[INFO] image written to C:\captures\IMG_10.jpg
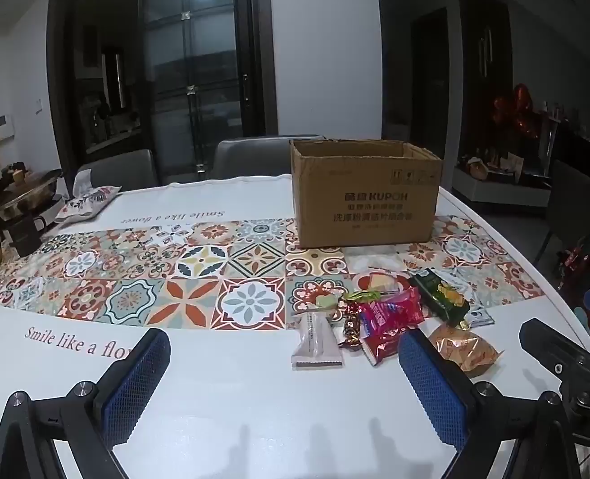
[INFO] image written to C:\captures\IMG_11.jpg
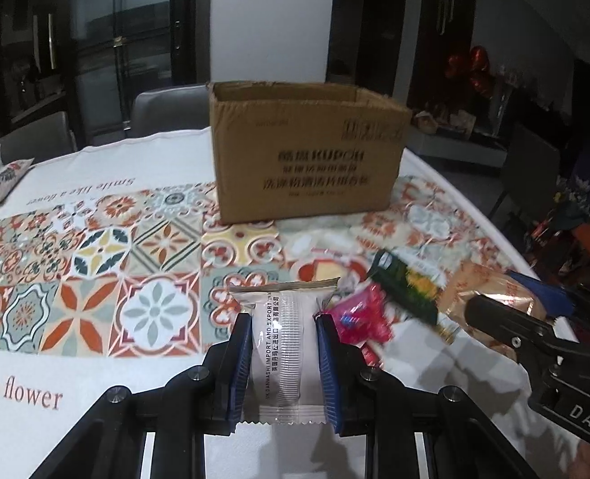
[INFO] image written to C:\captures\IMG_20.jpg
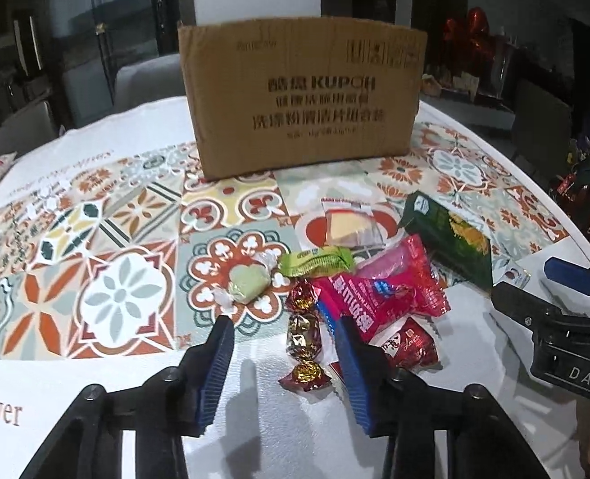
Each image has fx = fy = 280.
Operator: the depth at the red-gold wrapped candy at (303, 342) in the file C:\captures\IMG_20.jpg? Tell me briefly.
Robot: About 13.2 centimeters from the camera.
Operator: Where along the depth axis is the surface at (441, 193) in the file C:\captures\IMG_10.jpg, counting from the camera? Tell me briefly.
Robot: 68.1 centimeters from the camera.
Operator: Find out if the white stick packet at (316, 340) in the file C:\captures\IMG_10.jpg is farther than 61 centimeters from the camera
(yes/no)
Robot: no
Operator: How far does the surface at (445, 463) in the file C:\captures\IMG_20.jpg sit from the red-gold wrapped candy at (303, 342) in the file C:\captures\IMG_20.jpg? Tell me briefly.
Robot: I get 10.7 centimeters.
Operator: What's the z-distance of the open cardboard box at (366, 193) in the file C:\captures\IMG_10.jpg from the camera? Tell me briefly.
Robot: Looks like 40.3 centimeters.
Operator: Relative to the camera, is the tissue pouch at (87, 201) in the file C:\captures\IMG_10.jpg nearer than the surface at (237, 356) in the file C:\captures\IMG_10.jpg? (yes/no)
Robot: no
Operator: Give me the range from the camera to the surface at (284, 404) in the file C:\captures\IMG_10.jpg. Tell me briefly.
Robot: Depth: 22.3 centimeters.
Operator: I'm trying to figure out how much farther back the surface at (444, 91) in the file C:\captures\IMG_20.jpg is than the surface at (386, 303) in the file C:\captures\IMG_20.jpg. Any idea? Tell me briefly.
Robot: The surface at (444, 91) in the file C:\captures\IMG_20.jpg sits 168.5 centimeters further back.
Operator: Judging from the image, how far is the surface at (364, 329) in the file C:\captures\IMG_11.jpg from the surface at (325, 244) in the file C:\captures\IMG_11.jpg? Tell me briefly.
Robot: 13.4 centimeters
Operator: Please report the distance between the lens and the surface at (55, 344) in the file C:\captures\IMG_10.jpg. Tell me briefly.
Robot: Somewhere near 25.5 centimeters.
